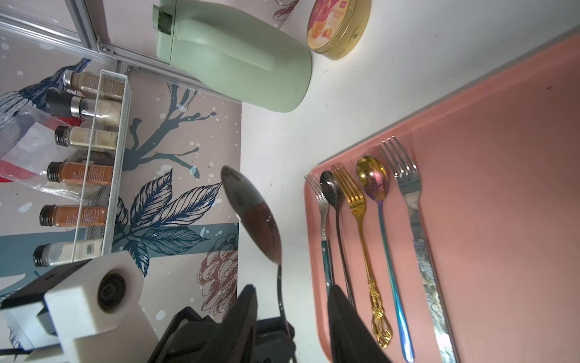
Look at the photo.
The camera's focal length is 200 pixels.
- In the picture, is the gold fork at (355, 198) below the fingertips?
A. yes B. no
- B
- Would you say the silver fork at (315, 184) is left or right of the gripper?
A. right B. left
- A
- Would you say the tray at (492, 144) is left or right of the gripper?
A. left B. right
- B
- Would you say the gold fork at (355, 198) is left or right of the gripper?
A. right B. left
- A
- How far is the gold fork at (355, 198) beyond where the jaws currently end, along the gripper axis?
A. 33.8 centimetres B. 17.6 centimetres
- B
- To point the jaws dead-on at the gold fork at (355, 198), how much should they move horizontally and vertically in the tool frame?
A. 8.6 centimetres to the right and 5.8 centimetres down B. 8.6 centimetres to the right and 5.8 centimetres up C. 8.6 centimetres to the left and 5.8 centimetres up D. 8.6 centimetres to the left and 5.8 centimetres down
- A
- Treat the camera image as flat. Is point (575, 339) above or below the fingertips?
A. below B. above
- A
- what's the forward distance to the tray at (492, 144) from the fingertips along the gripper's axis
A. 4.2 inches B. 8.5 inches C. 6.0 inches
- A
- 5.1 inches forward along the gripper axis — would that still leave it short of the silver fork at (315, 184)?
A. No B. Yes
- B
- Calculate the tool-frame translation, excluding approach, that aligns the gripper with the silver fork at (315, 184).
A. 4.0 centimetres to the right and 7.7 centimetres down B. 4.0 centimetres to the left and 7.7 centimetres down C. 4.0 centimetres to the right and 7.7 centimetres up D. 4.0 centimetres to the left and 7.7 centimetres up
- A
